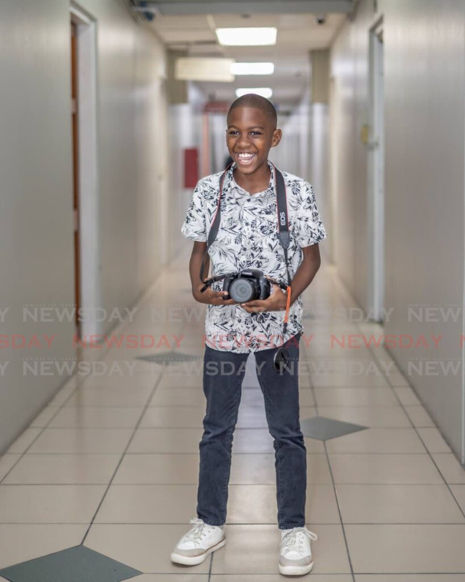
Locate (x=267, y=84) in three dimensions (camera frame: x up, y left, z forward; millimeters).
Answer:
(3628, -620, 14336)

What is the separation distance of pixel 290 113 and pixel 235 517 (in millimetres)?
16434

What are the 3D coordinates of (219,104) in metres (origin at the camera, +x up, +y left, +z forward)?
(3.88, 0.27, 16.91)

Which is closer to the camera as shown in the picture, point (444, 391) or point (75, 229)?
point (444, 391)

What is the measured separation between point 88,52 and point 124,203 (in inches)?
61.6

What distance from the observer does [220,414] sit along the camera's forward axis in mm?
2230

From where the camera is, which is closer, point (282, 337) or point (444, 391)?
point (282, 337)

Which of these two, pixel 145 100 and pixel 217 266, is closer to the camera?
pixel 217 266

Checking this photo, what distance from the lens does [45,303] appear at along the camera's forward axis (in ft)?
13.1

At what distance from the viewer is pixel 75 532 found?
2549mm

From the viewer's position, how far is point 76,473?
307 cm

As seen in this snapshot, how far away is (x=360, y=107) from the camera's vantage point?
267 inches

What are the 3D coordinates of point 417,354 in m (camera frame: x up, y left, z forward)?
(-0.32, -0.92, 4.06)

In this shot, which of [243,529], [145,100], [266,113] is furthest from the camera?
[145,100]

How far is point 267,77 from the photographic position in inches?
530

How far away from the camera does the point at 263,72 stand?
12180 millimetres

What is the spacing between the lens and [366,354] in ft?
16.5

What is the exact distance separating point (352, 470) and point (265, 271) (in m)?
1.22

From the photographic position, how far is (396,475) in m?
3.01

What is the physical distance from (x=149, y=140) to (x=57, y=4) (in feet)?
13.8

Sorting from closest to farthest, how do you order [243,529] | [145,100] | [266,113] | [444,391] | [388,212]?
[266,113]
[243,529]
[444,391]
[388,212]
[145,100]

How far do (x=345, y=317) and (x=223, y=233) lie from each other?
430 centimetres

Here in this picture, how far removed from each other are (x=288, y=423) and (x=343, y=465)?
39.1 inches
